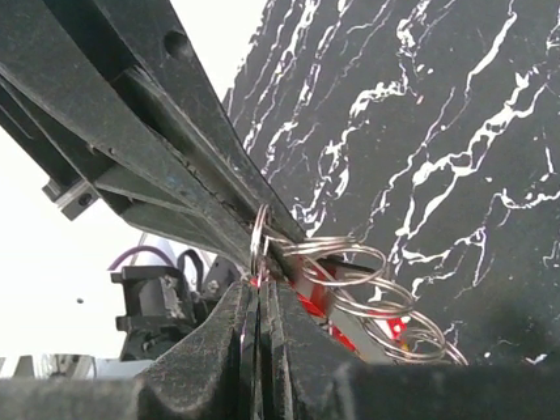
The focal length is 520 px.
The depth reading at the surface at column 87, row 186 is 19.7 centimetres.
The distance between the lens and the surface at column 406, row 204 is 41.3 centimetres.
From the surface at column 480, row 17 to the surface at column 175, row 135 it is 31.8 centimetres.
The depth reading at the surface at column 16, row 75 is 13.6 centimetres.
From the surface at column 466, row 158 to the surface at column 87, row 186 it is 27.9 centimetres.
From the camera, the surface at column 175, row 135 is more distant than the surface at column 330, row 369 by 8.1 centimetres.
